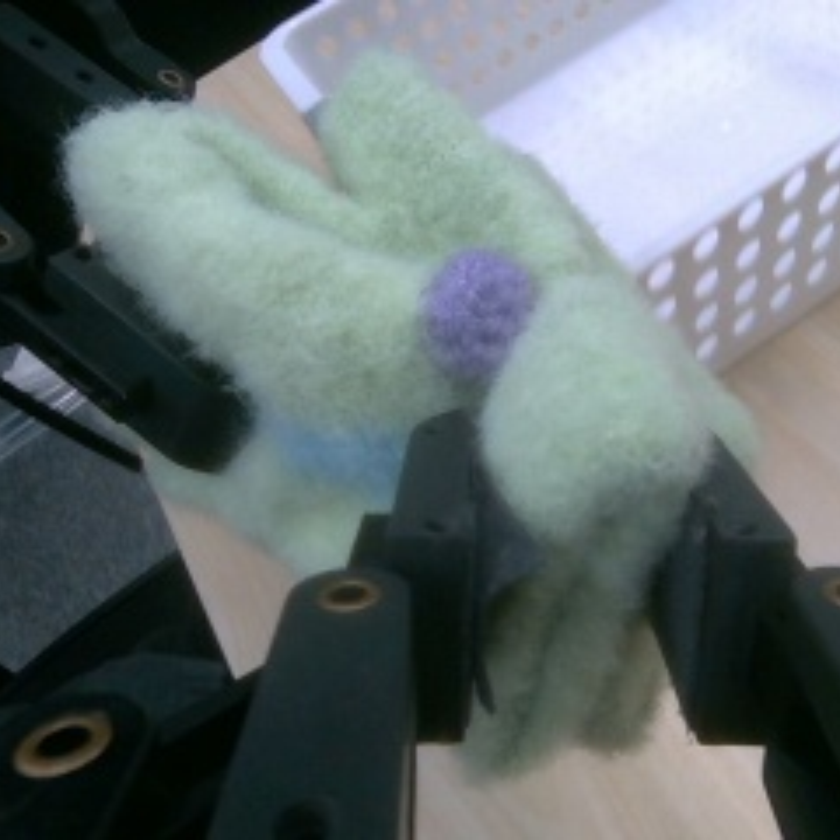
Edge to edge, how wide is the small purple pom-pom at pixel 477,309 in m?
0.013
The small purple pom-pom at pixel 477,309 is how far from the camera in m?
0.093
